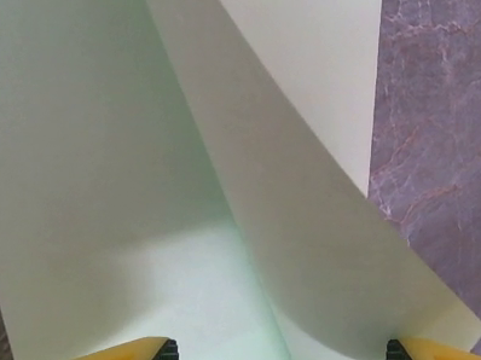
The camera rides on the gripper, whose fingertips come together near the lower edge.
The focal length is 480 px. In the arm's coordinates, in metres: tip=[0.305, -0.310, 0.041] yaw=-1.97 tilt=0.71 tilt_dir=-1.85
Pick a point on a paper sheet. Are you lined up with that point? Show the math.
Paper sheet: pixel (347, 286)
Where the gripper would land, going straight down: (208, 297)
Error right in the image ~ 0.016 m
Error up in the image ~ 0.011 m
Image right, in the arm's axes = (cos(yaw), sin(yaw)) = (cos(-1.97), sin(-1.97)) = (-0.389, -0.921)
Image up, in the arm's axes = (-sin(yaw), cos(yaw)) = (0.921, -0.389)
Move = error right * image right + error up * image up = 0.016 * (-0.389, -0.921) + 0.011 * (0.921, -0.389) = (0.004, -0.019) m
Goal = tip + move = (0.305, -0.310) + (0.004, -0.019) = (0.309, -0.329) m
Distance to move = sqrt(0.004**2 + (-0.019)**2) = 0.019 m
Lined up (within 0.02 m)? 0.019 < 0.02, so yes
